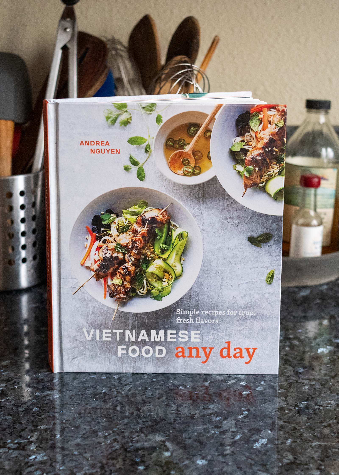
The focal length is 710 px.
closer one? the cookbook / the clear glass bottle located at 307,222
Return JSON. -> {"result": "cookbook"}
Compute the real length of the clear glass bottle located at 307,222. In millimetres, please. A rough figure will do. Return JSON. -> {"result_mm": 108}
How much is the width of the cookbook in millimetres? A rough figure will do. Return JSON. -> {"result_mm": 215}
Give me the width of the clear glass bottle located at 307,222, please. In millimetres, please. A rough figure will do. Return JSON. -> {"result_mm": 37}
